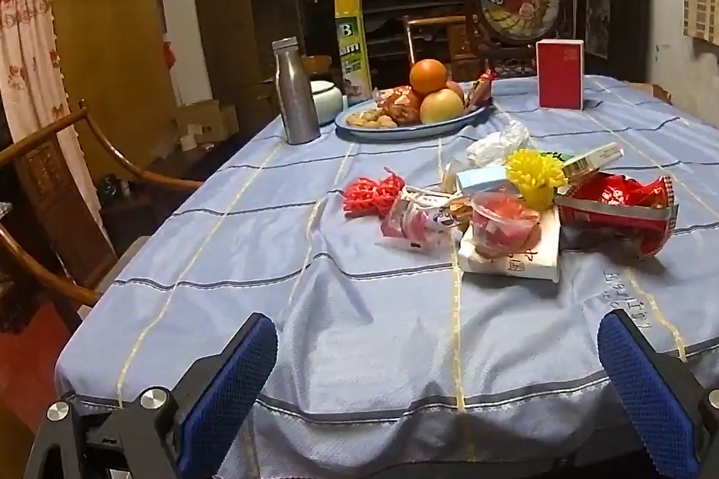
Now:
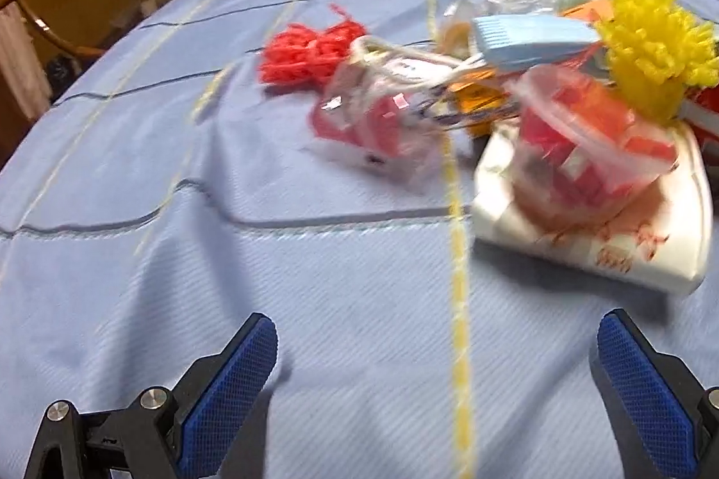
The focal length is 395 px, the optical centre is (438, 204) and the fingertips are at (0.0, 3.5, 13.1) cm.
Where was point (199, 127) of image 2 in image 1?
[314, 233]
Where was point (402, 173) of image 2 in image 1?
[428, 250]
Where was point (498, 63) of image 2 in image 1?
[467, 199]
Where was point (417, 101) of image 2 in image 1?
[432, 214]
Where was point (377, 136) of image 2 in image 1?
[415, 233]
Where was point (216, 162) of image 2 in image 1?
[330, 249]
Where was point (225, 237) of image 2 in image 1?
[345, 280]
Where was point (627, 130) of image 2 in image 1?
[520, 213]
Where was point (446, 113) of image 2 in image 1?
[446, 218]
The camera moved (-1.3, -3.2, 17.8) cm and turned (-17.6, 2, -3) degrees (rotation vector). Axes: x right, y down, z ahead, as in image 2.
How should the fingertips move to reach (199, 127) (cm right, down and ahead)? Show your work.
Match in image 1: (314, 233)
Lens distortion: too large to triangulate
Depth ≈ 19.8 cm
Right of the camera ≈ -14.0 cm
Down from the camera ≈ -4.5 cm
Offset = (right, down, depth) - fingertips = (-14.0, -4.5, 19.8) - (0.0, 3.5, 13.1) = (-14.0, -8.0, 6.7) cm
Is that point where the fingertips would close? no
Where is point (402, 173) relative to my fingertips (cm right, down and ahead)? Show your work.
Match in image 1: (428, 250)
Lens distortion: too large to triangulate
Depth ≈ 18.5 cm
Right of the camera = (x - centre x) * depth / focal length = (402 - 438) * 18.5 / 395 = -1.7 cm
Down from the camera = (y - centre y) * depth / focal length = (173 - 204) * 18.5 / 395 = -1.5 cm
Offset = (right, down, depth) - fingertips = (-1.7, -1.5, 18.5) - (0.0, 3.5, 13.1) = (-1.7, -5.0, 5.4) cm
Is that point where the fingertips would close? no
